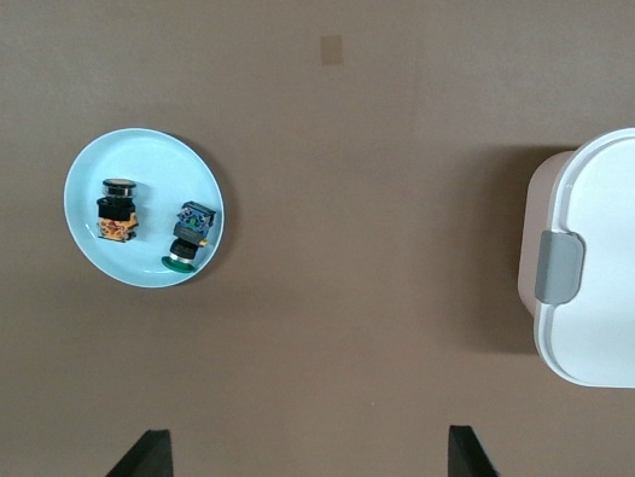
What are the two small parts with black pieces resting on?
A round light-blue plate
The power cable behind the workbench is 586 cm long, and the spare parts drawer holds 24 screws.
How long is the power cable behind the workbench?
The power cable is 586 cm long.
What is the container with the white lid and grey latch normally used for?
It is normally used for storing things with the lid closed.
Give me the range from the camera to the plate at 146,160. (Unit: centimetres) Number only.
55.4
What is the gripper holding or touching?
Nothing
